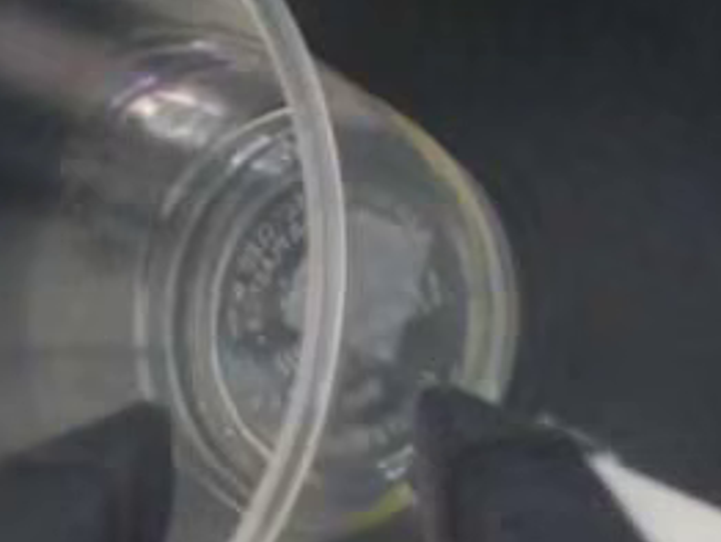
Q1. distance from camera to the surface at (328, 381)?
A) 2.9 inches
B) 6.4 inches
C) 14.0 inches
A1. B) 6.4 inches

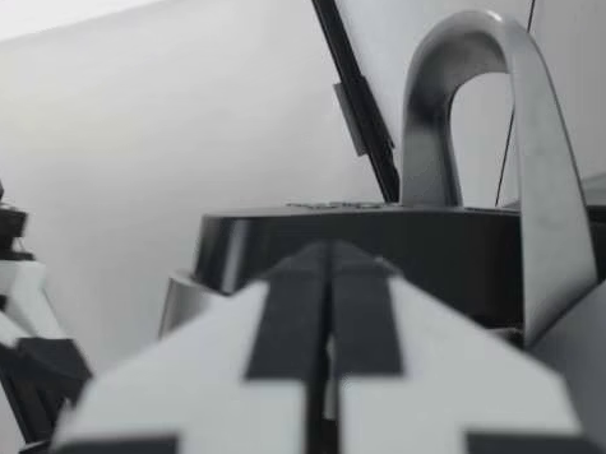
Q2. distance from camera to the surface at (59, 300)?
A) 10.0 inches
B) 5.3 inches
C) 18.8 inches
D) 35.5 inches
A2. D) 35.5 inches

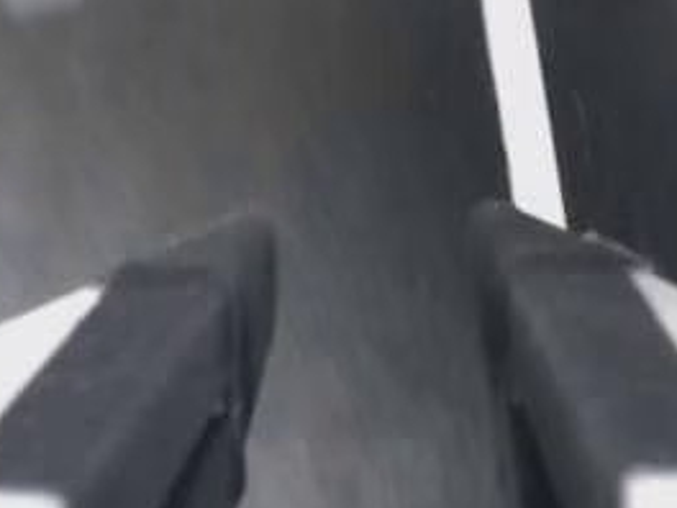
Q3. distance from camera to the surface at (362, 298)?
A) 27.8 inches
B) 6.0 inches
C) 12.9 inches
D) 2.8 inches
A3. C) 12.9 inches

